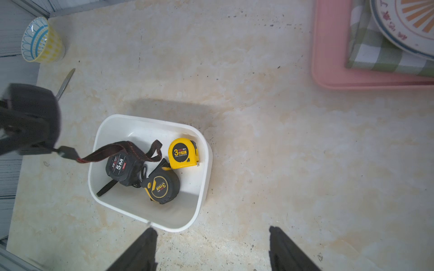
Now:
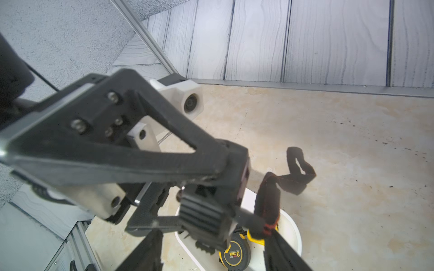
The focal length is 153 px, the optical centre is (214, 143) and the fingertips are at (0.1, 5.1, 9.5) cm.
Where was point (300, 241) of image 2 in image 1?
[206, 148]
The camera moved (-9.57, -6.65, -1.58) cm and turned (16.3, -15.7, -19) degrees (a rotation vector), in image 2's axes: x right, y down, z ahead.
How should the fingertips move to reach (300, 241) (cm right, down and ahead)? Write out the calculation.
In image 1: (206, 148)
Lens distortion: small
With the camera's turn undone = (206, 148) rotated by (-16.3, 15.7, 19) degrees = (240, 197)
Parallax in x = 240 - 300 = -60 px
Pixels from centre = 240 - 214 = 26 px
Depth = (focal length * move right - pixels from centre * move ahead) / parallax = (153 * (-9.57) - 26 * (-1.58)) / (-60) = (-1464.21 - (-41.08)) / (-60) = -1423.13 / (-60) = 23.7 cm
Right of the camera ≈ 13.4 cm
Down from the camera ≈ 14.2 cm
From the fingertips = (right, down, depth) - fingertips = (13.4, 14.2, 23.7) - (0.1, 5.1, 9.5) = (13.3, 9.1, 14.2) cm
If I closed now, would that point be between the fingertips? no
